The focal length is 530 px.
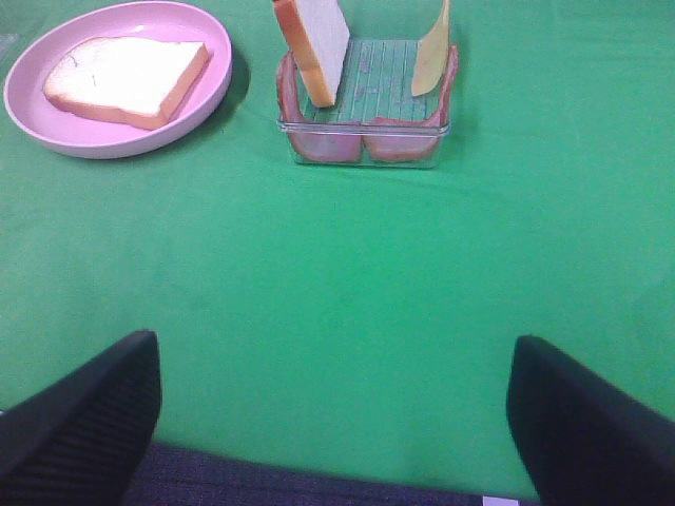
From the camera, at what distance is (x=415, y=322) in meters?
0.35

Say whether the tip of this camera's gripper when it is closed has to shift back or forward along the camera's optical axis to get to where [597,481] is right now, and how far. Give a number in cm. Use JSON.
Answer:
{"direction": "back", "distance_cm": 3.3}

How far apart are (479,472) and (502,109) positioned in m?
0.30

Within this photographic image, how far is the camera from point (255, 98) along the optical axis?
493 millimetres

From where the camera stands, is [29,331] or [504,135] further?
[504,135]

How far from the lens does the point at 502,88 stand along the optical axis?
476 mm

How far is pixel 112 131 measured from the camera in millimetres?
475

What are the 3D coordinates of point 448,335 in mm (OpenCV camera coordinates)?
(72, 66, 345)

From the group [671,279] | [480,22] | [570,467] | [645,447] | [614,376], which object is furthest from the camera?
[480,22]

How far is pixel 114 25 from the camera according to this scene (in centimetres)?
55.2

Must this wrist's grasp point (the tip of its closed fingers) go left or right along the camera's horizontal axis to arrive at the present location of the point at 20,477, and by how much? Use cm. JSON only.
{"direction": "left", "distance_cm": 4.0}

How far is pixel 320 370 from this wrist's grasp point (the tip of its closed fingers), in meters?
0.23

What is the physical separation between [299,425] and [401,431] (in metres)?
0.06

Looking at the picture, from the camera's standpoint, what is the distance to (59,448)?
77 millimetres

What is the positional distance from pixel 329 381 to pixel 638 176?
0.926 ft

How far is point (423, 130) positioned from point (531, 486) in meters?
0.24

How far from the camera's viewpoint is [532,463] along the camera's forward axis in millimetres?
110

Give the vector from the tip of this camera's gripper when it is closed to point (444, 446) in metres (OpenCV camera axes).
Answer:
(0.062, 0.092, 0.187)

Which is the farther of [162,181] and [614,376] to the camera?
[162,181]

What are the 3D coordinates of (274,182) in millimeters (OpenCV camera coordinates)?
(-52, -42, 433)

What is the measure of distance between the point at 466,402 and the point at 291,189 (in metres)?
0.21

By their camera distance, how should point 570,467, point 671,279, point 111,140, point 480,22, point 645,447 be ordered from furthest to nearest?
point 480,22 → point 111,140 → point 671,279 → point 570,467 → point 645,447

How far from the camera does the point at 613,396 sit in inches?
3.61

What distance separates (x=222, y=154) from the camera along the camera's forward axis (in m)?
0.46

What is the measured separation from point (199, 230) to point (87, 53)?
0.781 ft

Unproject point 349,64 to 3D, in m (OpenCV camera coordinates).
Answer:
(0.011, -0.163, 0.509)

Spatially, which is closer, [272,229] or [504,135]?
[272,229]
